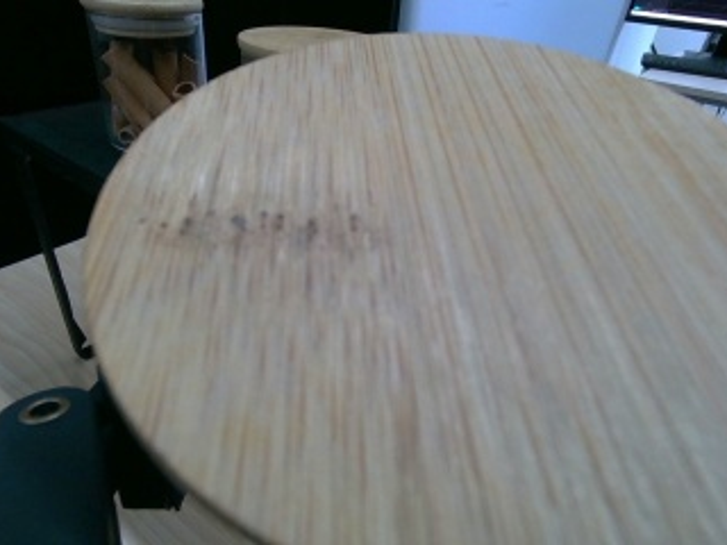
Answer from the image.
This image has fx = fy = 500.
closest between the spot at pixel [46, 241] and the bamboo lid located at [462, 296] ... the bamboo lid located at [462, 296]
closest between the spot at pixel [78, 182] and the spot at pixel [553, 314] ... the spot at pixel [553, 314]
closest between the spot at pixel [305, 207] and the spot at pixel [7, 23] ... the spot at pixel [305, 207]
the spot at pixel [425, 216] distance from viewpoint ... 7.1 centimetres
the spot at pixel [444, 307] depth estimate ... 6.1 centimetres
